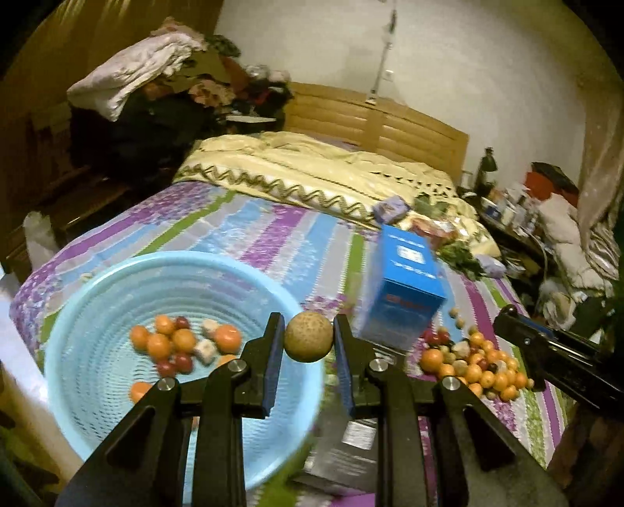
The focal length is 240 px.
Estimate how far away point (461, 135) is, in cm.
139.1
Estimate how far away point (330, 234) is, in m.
0.711
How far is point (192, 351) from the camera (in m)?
0.302
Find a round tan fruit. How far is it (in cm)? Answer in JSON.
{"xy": [308, 337], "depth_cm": 10.9}
